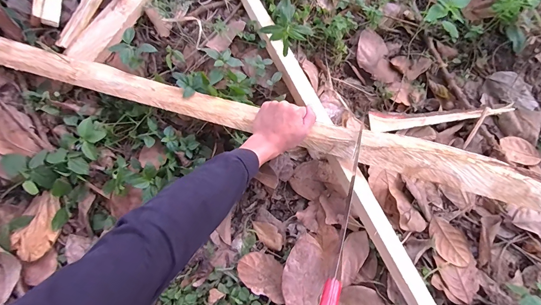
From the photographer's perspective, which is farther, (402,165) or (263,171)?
(263,171)

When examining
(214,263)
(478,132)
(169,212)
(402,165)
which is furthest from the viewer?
(478,132)

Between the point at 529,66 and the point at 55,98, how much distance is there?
41.72 inches

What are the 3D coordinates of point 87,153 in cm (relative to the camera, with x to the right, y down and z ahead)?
(-35.2, 0.1, 60.8)

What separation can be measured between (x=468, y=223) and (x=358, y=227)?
241 mm

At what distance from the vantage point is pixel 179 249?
1.104ft

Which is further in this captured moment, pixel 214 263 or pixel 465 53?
pixel 465 53

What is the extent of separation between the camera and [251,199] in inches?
25.39

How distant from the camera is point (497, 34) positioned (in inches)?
27.73

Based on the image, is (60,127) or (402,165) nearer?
(402,165)

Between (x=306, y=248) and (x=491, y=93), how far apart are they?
1.888 ft

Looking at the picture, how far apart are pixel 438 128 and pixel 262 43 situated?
17.22 inches

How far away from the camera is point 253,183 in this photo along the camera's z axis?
0.65 metres

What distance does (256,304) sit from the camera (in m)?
0.57

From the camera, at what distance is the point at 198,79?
597mm

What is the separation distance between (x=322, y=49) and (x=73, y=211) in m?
0.61

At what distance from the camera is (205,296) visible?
1.904 feet

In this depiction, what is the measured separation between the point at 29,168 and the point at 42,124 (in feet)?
0.34

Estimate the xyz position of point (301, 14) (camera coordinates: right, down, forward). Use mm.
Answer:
(66, -295, 641)

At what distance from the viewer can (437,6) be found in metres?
0.56

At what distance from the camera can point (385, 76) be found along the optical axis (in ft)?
2.17

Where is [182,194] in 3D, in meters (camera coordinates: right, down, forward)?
(-0.104, 0.051, 0.372)

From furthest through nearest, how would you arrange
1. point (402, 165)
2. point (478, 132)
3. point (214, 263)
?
point (478, 132) → point (214, 263) → point (402, 165)
